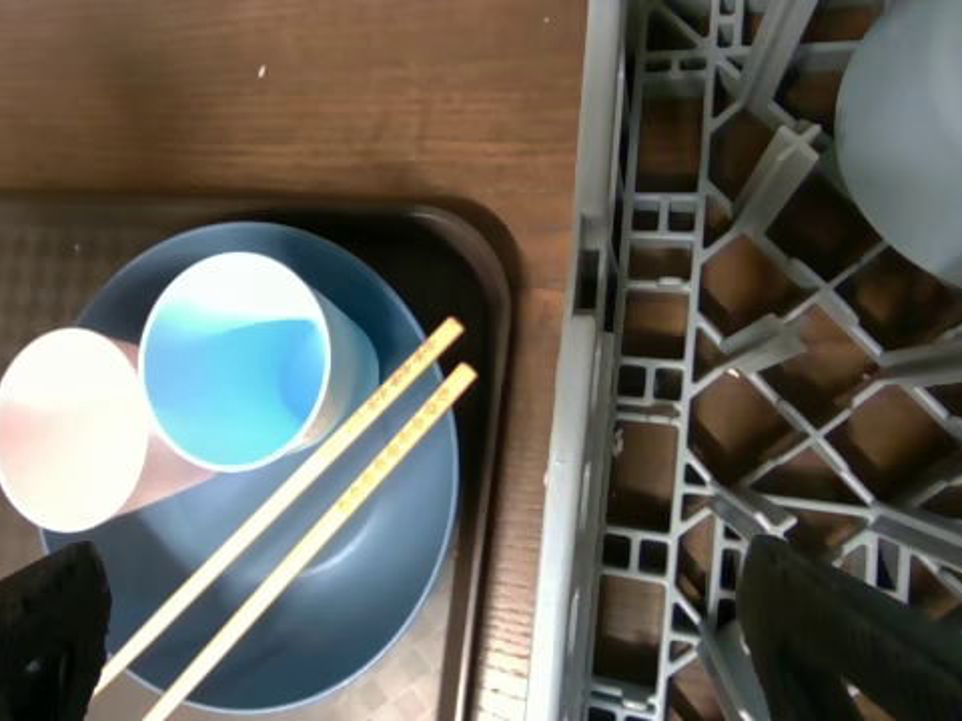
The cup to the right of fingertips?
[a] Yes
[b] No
[b] No
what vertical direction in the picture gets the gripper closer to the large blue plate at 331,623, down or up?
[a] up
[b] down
[b] down
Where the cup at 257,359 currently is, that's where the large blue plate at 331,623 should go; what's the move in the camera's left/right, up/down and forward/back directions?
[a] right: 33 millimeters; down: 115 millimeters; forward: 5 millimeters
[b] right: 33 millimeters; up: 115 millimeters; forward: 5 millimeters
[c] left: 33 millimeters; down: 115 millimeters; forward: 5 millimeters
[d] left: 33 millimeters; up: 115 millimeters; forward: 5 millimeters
[d] left: 33 millimeters; up: 115 millimeters; forward: 5 millimeters
